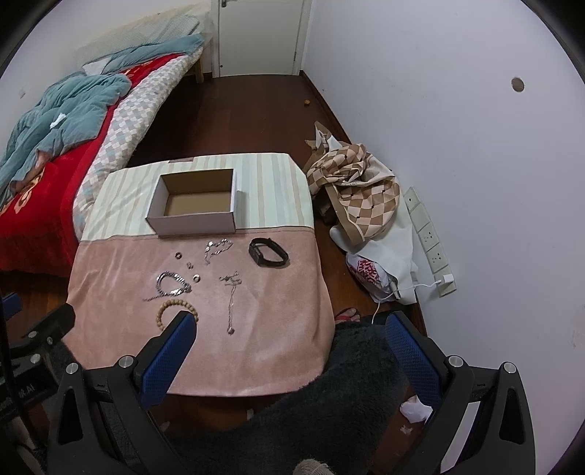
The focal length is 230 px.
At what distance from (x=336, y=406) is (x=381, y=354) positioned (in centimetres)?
10.3

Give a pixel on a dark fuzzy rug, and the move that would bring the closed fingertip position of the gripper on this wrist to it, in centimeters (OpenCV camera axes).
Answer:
(329, 402), offset (5.3, 18.0, 13.2)

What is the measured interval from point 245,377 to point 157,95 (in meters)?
1.218

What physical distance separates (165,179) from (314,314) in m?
0.432

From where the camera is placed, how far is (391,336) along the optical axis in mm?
99

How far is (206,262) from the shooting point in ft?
1.384

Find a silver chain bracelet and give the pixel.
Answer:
(172, 283)

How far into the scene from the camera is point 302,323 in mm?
391

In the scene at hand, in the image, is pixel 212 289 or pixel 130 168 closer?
pixel 212 289

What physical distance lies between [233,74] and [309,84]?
850 millimetres

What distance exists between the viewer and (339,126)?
1375 millimetres

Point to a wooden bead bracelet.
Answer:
(172, 303)

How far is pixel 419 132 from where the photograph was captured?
689mm

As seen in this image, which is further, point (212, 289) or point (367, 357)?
point (212, 289)

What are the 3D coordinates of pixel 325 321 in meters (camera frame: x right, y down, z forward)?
(0.068, 0.142, 0.423)

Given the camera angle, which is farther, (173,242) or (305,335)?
(173,242)

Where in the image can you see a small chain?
(215, 248)

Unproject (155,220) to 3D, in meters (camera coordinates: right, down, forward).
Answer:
(-0.266, -0.055, 0.385)

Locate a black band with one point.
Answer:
(268, 252)

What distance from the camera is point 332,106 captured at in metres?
1.441

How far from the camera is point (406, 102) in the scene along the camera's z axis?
0.704 meters

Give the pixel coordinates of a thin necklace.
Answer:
(231, 299)

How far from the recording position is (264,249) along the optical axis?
0.449 meters
